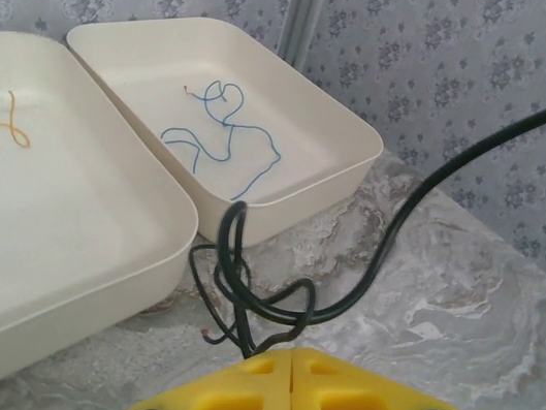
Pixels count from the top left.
What's the depth to the white tray @ (72, 227) in cm? Roughly is fine. Digits only. 38
The white tray @ (72, 227) is on the left or the right of the end effector? left
